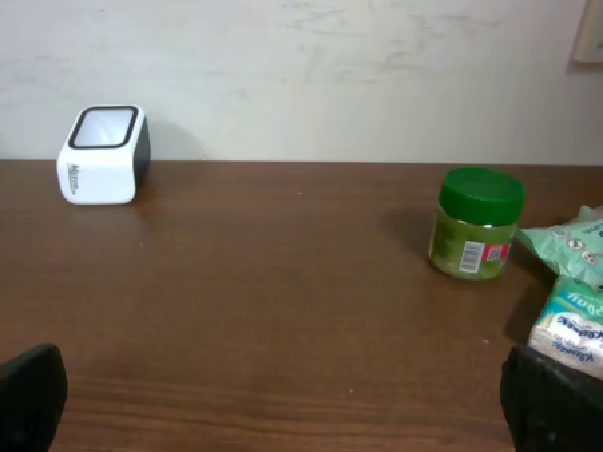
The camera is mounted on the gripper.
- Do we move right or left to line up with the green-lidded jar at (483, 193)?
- right
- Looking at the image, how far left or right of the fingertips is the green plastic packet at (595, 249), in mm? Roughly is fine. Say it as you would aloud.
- two hundred sixty-nine millimetres right
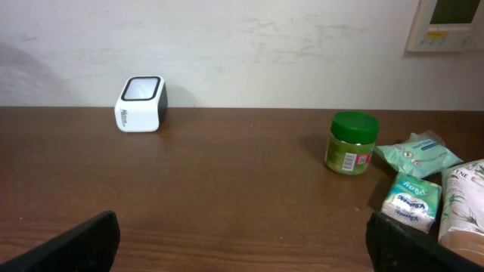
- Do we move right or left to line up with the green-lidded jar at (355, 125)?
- right
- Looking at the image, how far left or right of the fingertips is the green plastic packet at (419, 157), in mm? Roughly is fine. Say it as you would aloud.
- two hundred sixty-nine millimetres right
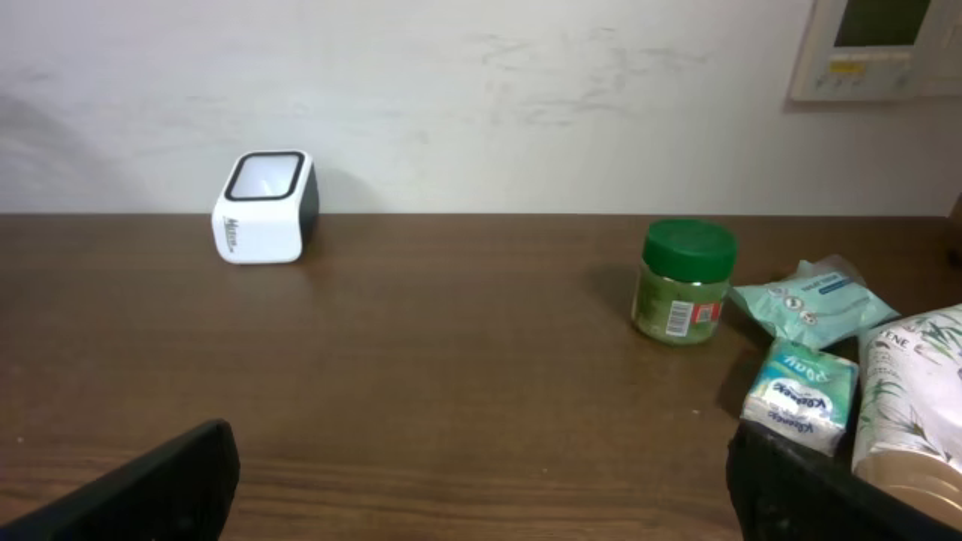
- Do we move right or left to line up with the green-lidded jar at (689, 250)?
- right
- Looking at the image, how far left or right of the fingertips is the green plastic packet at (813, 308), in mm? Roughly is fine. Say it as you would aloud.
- two hundred fifty-seven millimetres right
